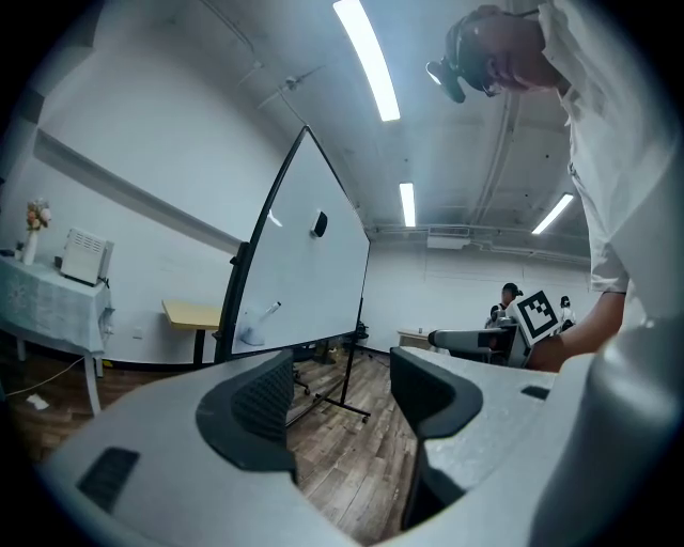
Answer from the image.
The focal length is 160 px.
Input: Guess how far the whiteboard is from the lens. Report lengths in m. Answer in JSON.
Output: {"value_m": 0.67}
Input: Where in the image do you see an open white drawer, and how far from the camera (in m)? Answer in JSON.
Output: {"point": null, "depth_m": null}
